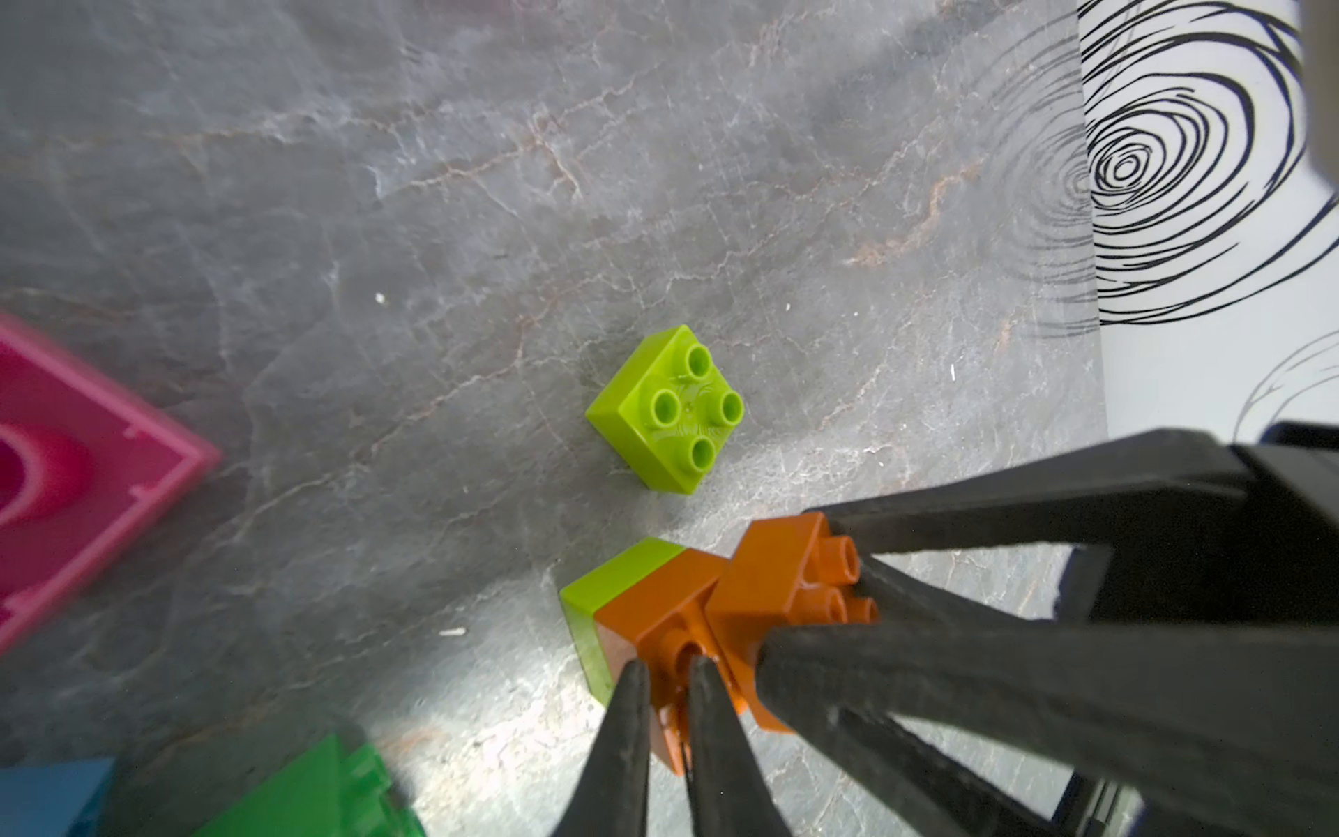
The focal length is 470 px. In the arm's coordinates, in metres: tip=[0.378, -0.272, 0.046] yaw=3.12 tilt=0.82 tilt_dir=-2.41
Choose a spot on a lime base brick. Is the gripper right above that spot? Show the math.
Lime base brick: at (615, 577)
Spot straight below the gripper: (605, 647)
Error right in the image ≈ 0.006 m
Error up in the image ≈ 0.013 m
Image right, in the arm's axes = (cos(yaw), sin(yaw)) = (cos(3.12), sin(3.12)) = (-1.000, 0.022)
Image up, in the arm's axes = (-sin(yaw), cos(yaw)) = (-0.022, -1.000)
Move = error right × image right + error up × image up = 0.006 × (-1.000, 0.022) + 0.013 × (-0.022, -1.000) = (-0.006, -0.013) m
Goal = tip + move = (0.378, -0.272) + (-0.006, -0.013) = (0.372, -0.285) m
Distance to move = √((-0.006)² + (-0.013)²) = 0.014 m
Lined up (within 0.02 m)? 0.014 < 0.02, so yes
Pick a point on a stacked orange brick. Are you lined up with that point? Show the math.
Stacked orange brick: at (653, 615)
Spot straight below the gripper: (605, 647)
Error right in the image ≈ 0.001 m
Error up in the image ≈ 0.011 m
Image right, in the arm's axes = (cos(yaw), sin(yaw)) = (cos(3.12), sin(3.12)) = (-1.000, 0.022)
Image up, in the arm's axes = (-sin(yaw), cos(yaw)) = (-0.022, -1.000)
Move = error right × image right + error up × image up = 0.001 × (-1.000, 0.022) + 0.011 × (-0.022, -1.000) = (-0.001, -0.011) m
Goal = tip + move = (0.378, -0.272) + (-0.001, -0.011) = (0.377, -0.283) m
Distance to move = √((-0.001)² + (-0.011)²) = 0.011 m
Lined up (within 0.02 m)? 0.011 < 0.02, so yes
